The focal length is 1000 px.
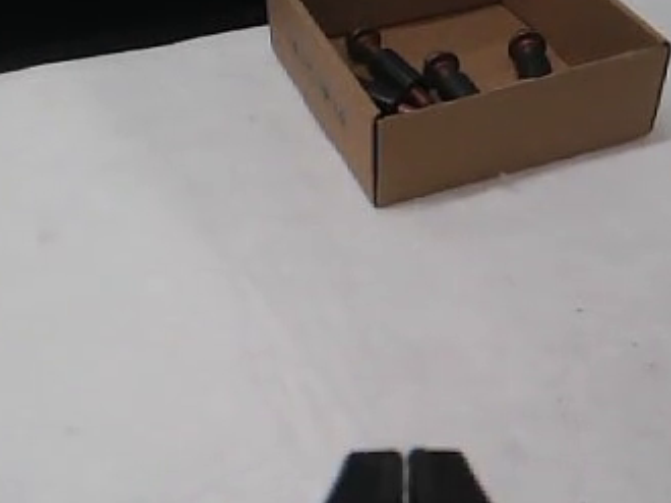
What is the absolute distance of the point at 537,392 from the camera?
0.369 m

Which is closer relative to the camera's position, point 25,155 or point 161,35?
point 25,155

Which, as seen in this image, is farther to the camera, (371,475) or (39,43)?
(39,43)

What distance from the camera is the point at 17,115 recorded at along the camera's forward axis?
516 mm

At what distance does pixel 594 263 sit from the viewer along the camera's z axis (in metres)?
0.421

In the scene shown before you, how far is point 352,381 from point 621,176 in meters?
0.177

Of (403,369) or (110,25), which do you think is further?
(110,25)

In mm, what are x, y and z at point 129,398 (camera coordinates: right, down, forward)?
(-75, 54, 374)

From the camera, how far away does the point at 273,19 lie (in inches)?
21.12

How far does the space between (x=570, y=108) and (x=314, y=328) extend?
0.530ft

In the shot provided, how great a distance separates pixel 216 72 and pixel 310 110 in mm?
64

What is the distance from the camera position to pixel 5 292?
0.419m

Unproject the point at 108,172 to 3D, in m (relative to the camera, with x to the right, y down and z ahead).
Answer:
(-0.106, -0.037, 0.478)

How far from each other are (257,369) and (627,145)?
221 mm

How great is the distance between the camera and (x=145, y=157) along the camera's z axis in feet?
1.592

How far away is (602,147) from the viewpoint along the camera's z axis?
0.480 m

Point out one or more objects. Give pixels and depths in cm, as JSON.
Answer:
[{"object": "box", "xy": [515, 135], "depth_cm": 45.3}]

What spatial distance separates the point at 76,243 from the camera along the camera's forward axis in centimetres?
44.0
